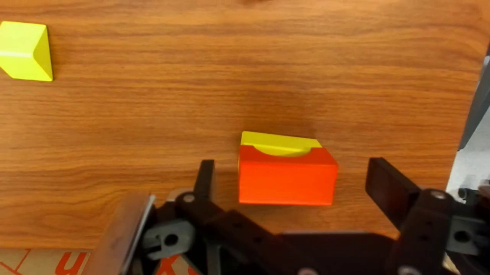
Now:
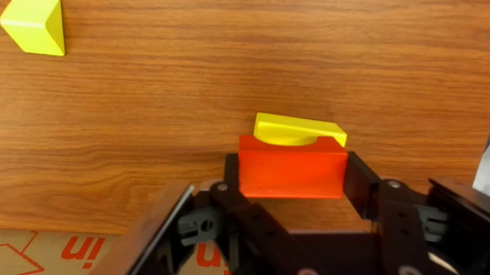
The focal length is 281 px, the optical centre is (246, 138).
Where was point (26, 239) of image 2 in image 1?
[19, 257]
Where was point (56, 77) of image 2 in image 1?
[44, 101]
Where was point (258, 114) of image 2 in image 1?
[243, 132]
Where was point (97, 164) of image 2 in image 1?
[88, 183]
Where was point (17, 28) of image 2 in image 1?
[5, 58]
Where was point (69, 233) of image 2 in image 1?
[61, 250]
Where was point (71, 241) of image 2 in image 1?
[65, 257]
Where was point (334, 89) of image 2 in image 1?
[315, 107]
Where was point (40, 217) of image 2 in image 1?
[32, 236]
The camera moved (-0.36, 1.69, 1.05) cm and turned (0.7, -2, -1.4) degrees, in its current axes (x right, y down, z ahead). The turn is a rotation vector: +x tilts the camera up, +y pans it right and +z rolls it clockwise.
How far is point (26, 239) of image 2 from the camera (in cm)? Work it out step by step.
In image 1: (19, 257)
Lens distortion: small
Without the rotation = (19, 257) rotated by (-0.7, 2, 1.4) degrees = (31, 252)
Disparity in y = 252 - 239 = 13 px
Pixels from centre = 252 - 138 = 114 px
Depth = (focal length * move down - pixels from centre * move ahead) / disparity = (281 * 1.69 - 114 * 1.05) / 13 = (474.89 - 119.7) / 13 = 355.19 / 13 = 27.3 cm
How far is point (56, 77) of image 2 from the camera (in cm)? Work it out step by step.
In image 1: (44, 101)
Lens distortion: small
Without the rotation = (44, 101) rotated by (-0.7, 2, 1.4) degrees = (60, 101)
Disparity in y = 101 - 77 = 24 px
Pixels from centre = 101 - 138 = -37 px
Depth = (focal length * move down - pixels from centre * move ahead) / disparity = (281 * 1.69 - (-37) * 1.05) / 24 = (474.89 - (-38.85)) / 24 = 513.74 / 24 = 21.4 cm
